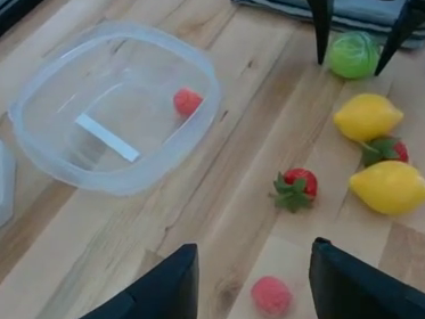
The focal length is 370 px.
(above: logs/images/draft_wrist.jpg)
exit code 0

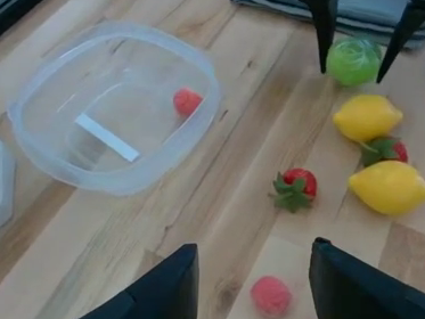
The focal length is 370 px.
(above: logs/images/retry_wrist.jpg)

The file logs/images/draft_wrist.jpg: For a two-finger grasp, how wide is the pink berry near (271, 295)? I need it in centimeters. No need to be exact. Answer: 3 cm
